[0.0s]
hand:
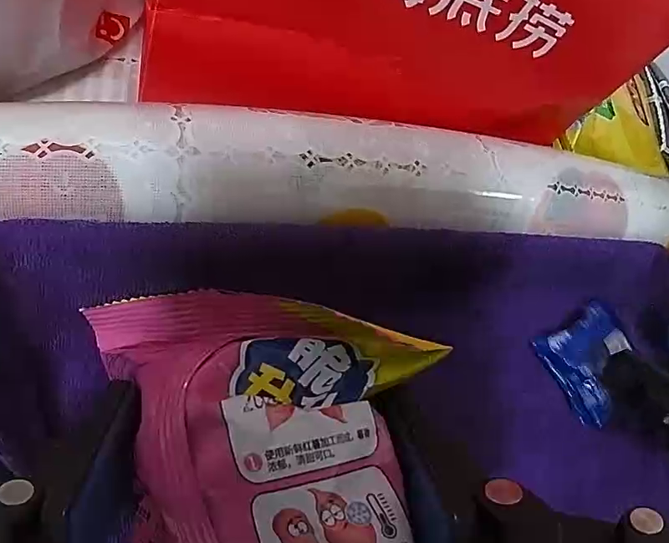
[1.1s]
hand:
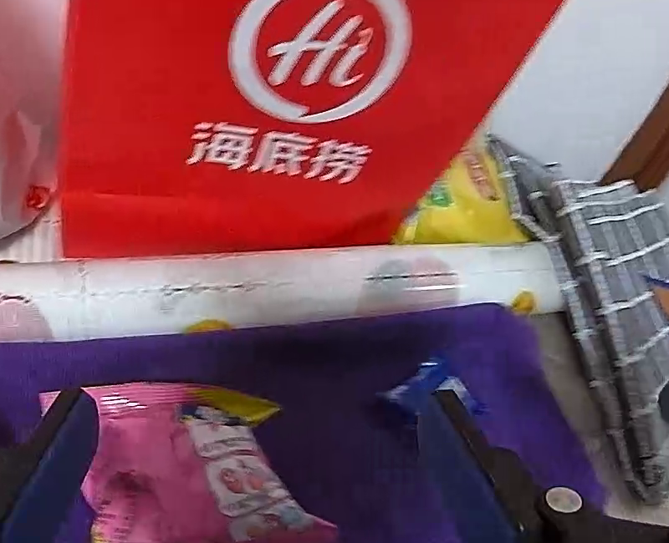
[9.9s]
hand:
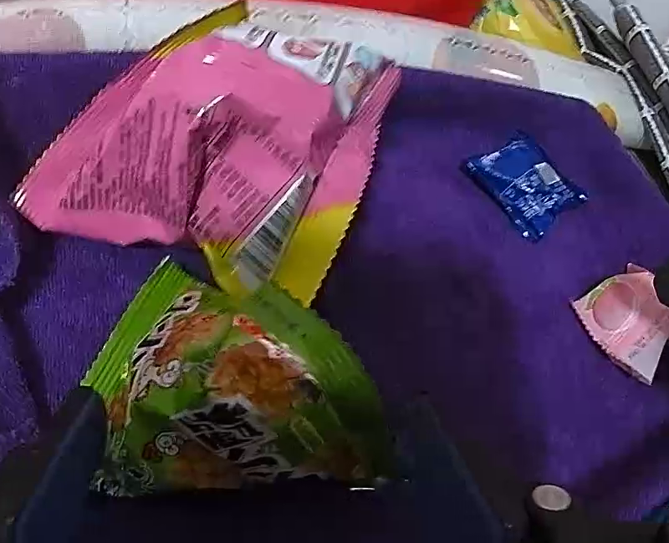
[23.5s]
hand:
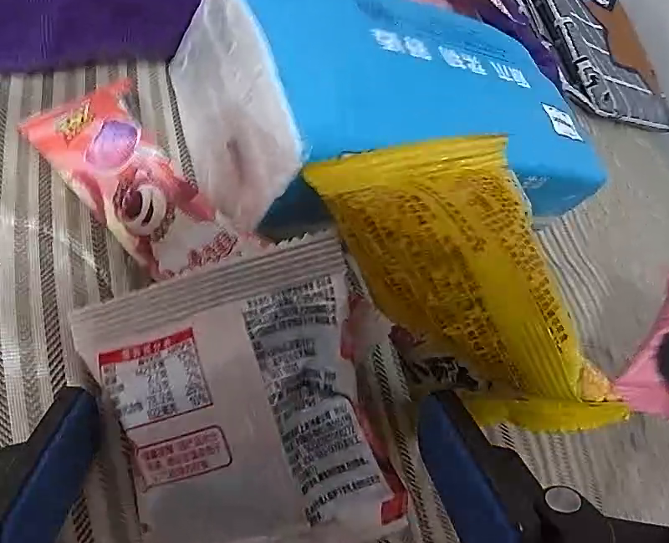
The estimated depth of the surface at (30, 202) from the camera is 0.13 meters.
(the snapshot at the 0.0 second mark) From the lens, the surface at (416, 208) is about 0.18 meters away.
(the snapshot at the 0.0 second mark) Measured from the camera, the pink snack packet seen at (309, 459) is 0.08 meters away.
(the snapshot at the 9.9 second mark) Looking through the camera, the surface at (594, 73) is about 0.32 meters away.
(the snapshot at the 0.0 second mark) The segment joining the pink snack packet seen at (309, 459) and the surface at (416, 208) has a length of 0.11 meters.
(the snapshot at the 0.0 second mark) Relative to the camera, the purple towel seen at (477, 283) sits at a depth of 0.20 meters.
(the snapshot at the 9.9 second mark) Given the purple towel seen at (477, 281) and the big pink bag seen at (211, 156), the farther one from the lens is the purple towel.
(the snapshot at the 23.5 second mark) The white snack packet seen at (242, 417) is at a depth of 0.11 meters.
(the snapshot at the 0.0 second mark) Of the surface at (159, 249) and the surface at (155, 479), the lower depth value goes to the surface at (155, 479).
